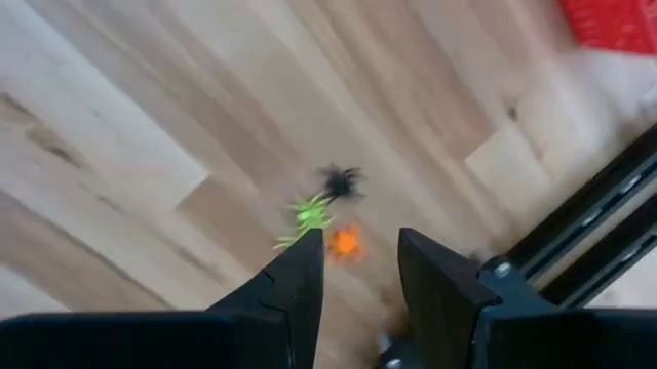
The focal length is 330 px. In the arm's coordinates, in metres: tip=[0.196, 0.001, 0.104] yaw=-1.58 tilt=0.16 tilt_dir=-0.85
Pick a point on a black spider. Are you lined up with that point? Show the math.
Black spider: at (343, 179)
Going straight down, the gripper lands at: (329, 168)
Gap right in the picture: about 0.009 m
Gap up in the picture: about -0.008 m
Picture right, in the arm's axes = (cos(yaw), sin(yaw)) = (cos(-1.58), sin(-1.58)) = (-0.009, -1.000)
Picture up, in the arm's axes = (-sin(yaw), cos(yaw)) = (1.000, -0.009)
Move = gap right * picture right + gap up * picture up = 0.009 * (-0.009, -1.000) + (-0.008) * (1.000, -0.009) = (-0.008, -0.009) m
New position = tip + move = (0.196, 0.001) + (-0.008, -0.009) = (0.188, -0.008) m
Distance to move = sqrt((-0.008)^2 + (-0.009)^2) = 0.012 m
Lined up (within 0.02 m)? 0.012 < 0.02, so yes
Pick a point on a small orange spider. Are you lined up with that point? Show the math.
Small orange spider: at (345, 247)
Going straight down, the gripper lands at: (329, 168)
Gap right in the picture: about 0.012 m
Gap up in the picture: about -0.059 m
Picture right, in the arm's axes = (cos(yaw), sin(yaw)) = (cos(-1.58), sin(-1.58)) = (-0.009, -1.000)
Picture up, in the arm's axes = (-sin(yaw), cos(yaw)) = (1.000, -0.009)
Move = gap right * picture right + gap up * picture up = 0.012 * (-0.009, -1.000) + (-0.059) * (1.000, -0.009) = (-0.059, -0.011) m
New position = tip + move = (0.196, 0.001) + (-0.059, -0.011) = (0.137, -0.010) m
Distance to move = sqrt((-0.059)^2 + (-0.011)^2) = 0.060 m
Lined up (within 0.02 m)? 0.060 >= 0.02, so no
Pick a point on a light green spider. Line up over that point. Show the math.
Light green spider: at (309, 209)
Going straight down, the gripper lands at: (329, 168)
Gap right in the picture: about -0.014 m
Gap up in the picture: about -0.028 m
Picture right, in the arm's axes = (cos(yaw), sin(yaw)) = (cos(-1.58), sin(-1.58)) = (-0.009, -1.000)
Picture up, in the arm's axes = (-sin(yaw), cos(yaw)) = (1.000, -0.009)
Move = gap right * picture right + gap up * picture up = -0.014 * (-0.009, -1.000) + (-0.028) * (1.000, -0.009) = (-0.028, 0.014) m
New position = tip + move = (0.196, 0.001) + (-0.028, 0.014) = (0.168, 0.015) m
Distance to move = sqrt((-0.028)^2 + 0.014^2) = 0.031 m
Lined up before the move (within 0.02 m)? 0.031 >= 0.02, so no
